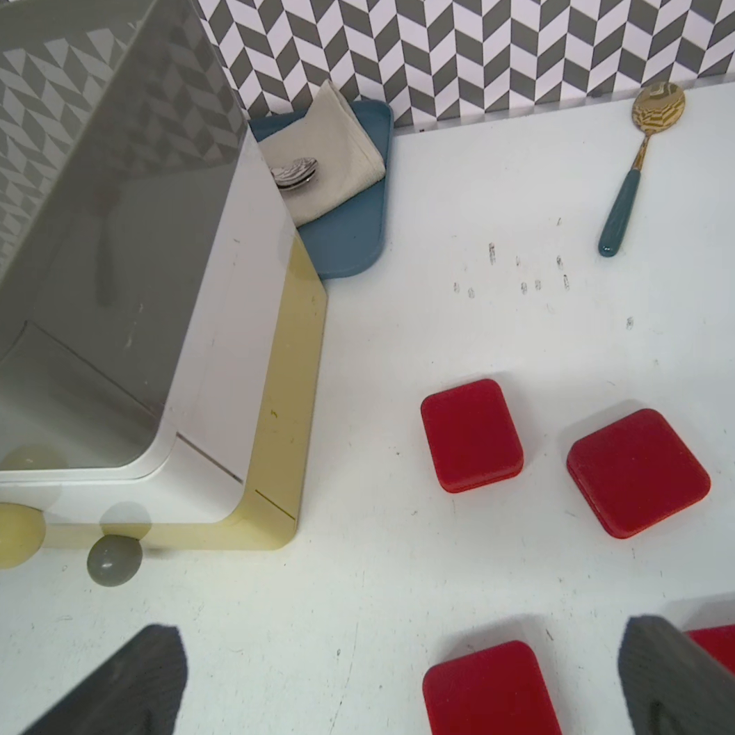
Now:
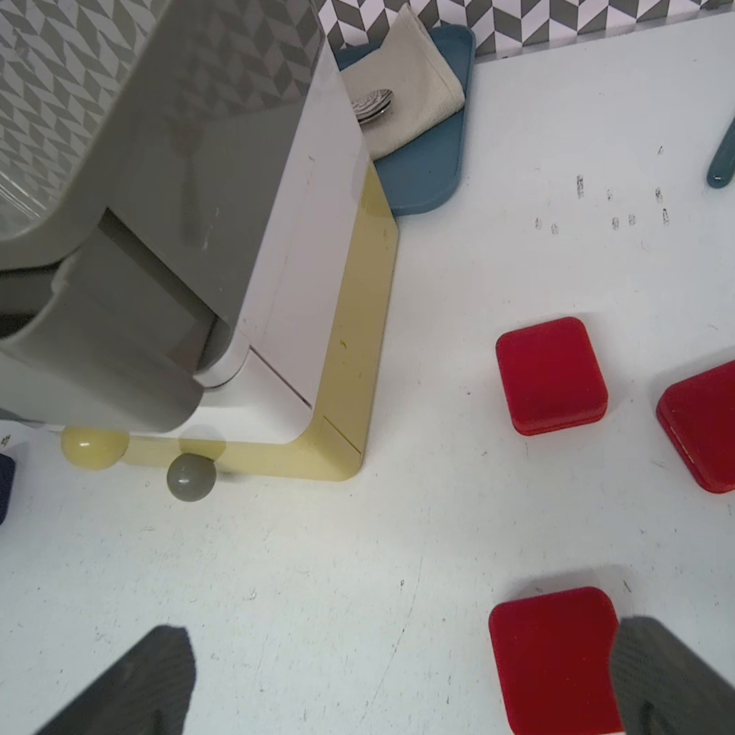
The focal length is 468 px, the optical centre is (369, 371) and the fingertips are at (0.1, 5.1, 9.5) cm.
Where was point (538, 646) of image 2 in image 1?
[470, 706]
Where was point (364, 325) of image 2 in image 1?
[295, 391]
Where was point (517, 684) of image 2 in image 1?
out of view
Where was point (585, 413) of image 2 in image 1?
[505, 469]
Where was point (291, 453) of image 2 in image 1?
[222, 528]
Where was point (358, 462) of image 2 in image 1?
[292, 529]
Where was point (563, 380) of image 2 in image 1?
[483, 438]
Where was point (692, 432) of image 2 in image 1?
[597, 483]
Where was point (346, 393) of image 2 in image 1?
[278, 461]
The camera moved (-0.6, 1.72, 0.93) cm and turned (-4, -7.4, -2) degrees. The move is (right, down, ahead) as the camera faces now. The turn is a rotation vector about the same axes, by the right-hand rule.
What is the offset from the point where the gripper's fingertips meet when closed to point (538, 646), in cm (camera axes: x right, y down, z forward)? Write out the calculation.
Same point in image 1: (470, 706)
Lens distortion: small, but non-square pixels can throw off triangulation
Depth by eye ≈ 21.7 cm
Right of the camera ≈ 7.7 cm
Down from the camera ≈ 11.9 cm
From the fingertips = (right, down, depth) − fingertips = (7.7, 11.9, 21.7) − (0.1, 5.1, 9.5) = (7.6, 6.8, 12.2) cm
Between the fingers? no
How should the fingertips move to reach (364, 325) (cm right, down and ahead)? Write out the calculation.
Same point in image 1: (295, 391)
Lens distortion: small, but non-square pixels can throw off triangulation
Depth by eye ≈ 30.3 cm
Right of the camera ≈ -0.4 cm
Down from the camera ≈ -2.7 cm
From the fingertips = (right, down, depth) − fingertips = (-0.4, -2.7, 30.3) − (0.1, 5.1, 9.5) = (-0.5, -7.8, 20.8) cm
Between the fingers? no
